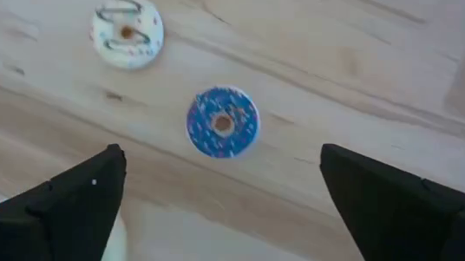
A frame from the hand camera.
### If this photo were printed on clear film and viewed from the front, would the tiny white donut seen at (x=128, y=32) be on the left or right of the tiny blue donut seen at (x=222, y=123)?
left

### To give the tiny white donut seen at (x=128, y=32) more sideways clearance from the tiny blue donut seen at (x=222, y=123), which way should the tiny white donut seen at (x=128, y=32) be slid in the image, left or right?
left

